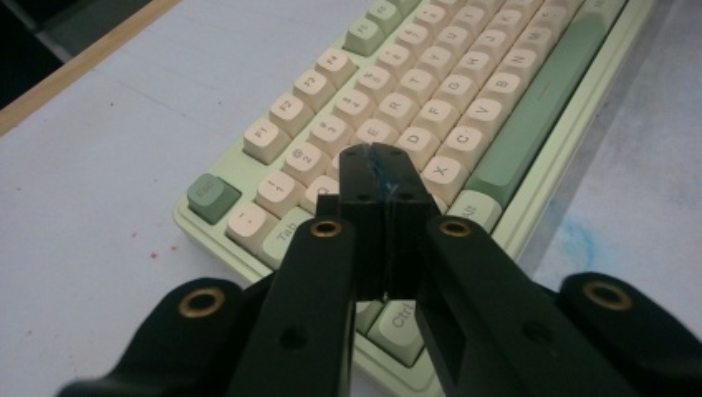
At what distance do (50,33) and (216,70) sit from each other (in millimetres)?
1460

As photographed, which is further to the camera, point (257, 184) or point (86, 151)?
point (86, 151)

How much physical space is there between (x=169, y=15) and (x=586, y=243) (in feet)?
1.322

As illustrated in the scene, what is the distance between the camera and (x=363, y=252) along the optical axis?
0.087 m

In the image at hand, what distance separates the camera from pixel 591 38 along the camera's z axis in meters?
0.172

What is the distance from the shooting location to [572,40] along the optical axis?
0.574 ft

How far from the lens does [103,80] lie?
1.037 feet

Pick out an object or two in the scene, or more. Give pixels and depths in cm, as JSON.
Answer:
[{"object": "green spacebar", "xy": [528, 116], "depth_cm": 15.6}]

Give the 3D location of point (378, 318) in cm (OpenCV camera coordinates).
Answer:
(0.9, 4.2, 12.5)

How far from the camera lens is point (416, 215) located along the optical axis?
85 millimetres

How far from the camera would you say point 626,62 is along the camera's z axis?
0.195 metres

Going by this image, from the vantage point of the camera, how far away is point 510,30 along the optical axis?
187 millimetres

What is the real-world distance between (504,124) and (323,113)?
8.5cm

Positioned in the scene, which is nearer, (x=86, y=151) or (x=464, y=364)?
(x=464, y=364)

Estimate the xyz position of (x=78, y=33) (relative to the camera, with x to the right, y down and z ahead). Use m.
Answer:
(-1.031, -0.624, 1.348)

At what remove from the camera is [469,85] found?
170 millimetres

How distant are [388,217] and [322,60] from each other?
134 mm

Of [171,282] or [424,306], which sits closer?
[424,306]
